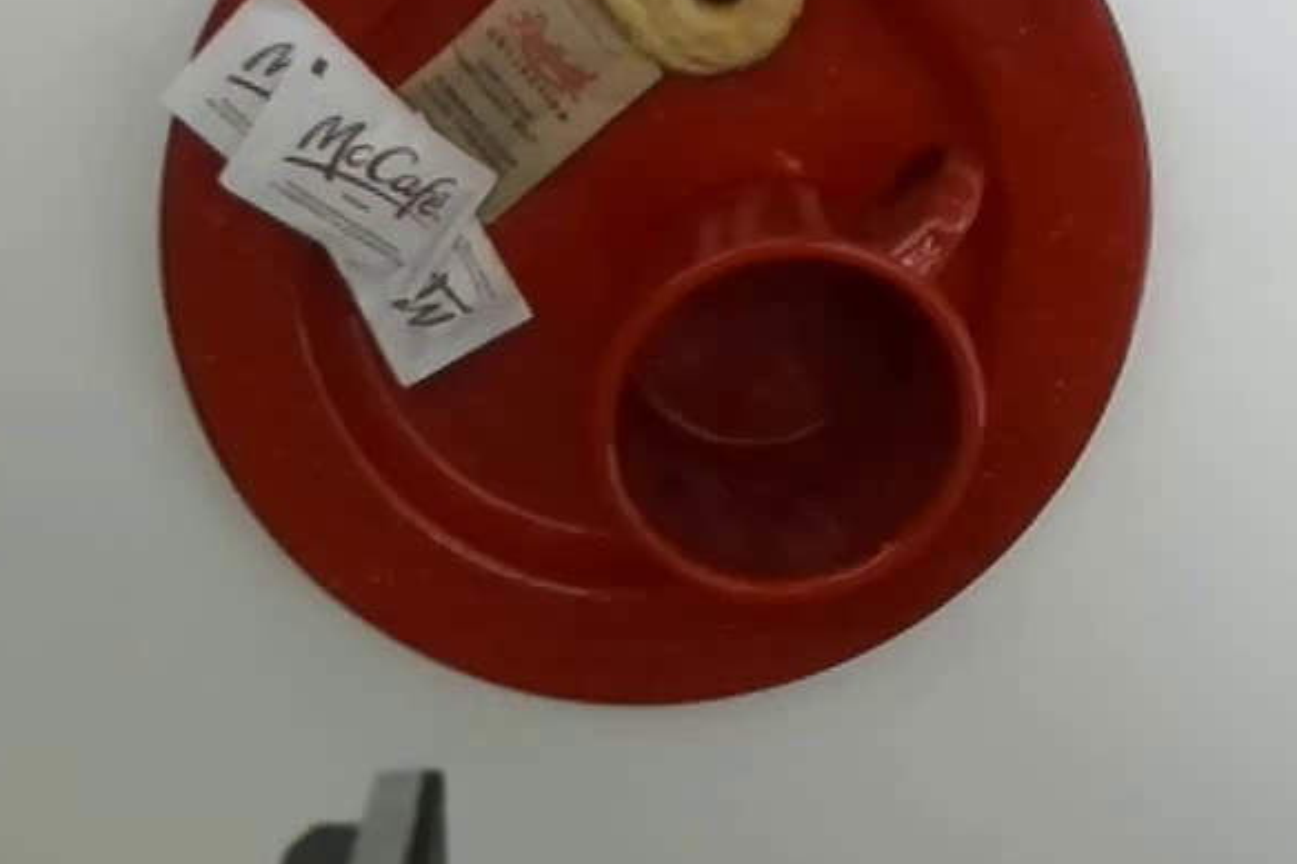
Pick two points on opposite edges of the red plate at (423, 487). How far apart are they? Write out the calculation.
True size ≈ 26.0 cm
Edge pixels: (165, 280), (1140, 280)
Size in the image = 1140 − 165 = 975 px
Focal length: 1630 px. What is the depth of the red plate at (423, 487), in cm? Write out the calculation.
Distance from the camera = focal length × true size ÷ size in the image = 1630 × 26.0 ÷ 975 = 43.5 cm
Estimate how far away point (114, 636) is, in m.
0.512
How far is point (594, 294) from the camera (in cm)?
45.8
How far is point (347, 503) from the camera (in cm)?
48.0
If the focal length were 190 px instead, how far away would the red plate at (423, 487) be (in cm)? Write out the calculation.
Distance from the camera = focal length × true size ÷ size in the image = 190 × 26.0 ÷ 975 = 5.1 cm
